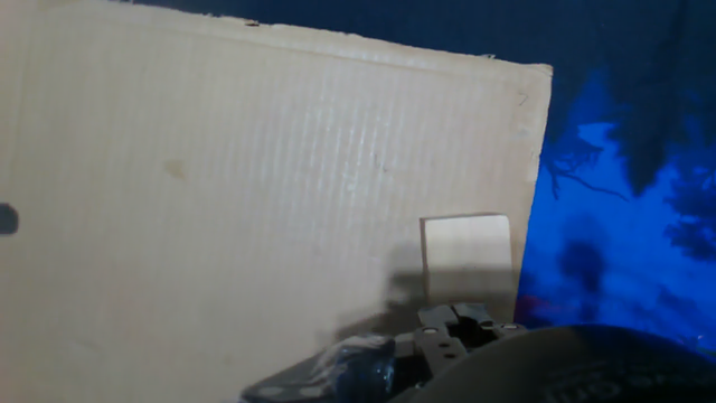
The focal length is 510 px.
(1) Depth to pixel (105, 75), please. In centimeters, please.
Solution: ~34.1 centimeters
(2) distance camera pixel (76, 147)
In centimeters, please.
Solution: ~34.2 centimeters
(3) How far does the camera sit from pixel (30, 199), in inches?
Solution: ~13.5 inches
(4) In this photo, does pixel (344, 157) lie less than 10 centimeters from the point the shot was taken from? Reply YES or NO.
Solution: NO
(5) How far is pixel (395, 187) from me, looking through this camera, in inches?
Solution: ~13.3 inches
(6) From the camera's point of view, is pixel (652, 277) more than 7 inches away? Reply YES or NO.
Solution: YES
